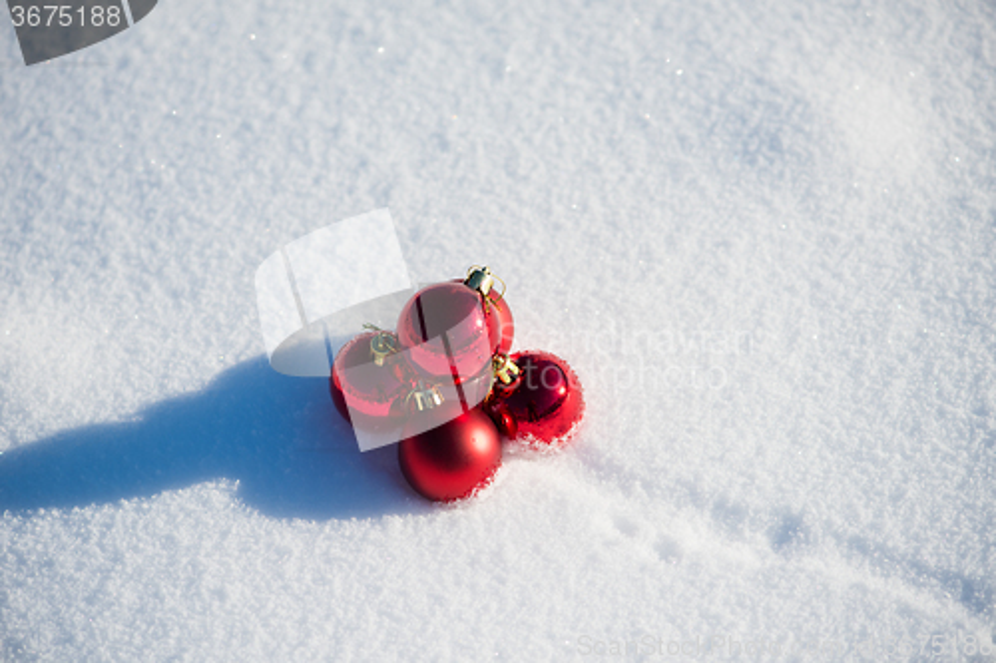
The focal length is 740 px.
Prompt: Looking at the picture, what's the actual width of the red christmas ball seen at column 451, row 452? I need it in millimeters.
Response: 60 mm

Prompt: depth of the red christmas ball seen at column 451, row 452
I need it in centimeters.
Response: 43.4 cm

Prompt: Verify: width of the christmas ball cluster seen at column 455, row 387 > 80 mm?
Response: yep

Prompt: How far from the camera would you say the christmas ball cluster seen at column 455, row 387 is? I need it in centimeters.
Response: 42.6 cm

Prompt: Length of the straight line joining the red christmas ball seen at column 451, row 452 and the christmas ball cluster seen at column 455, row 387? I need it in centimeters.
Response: 4.0 cm

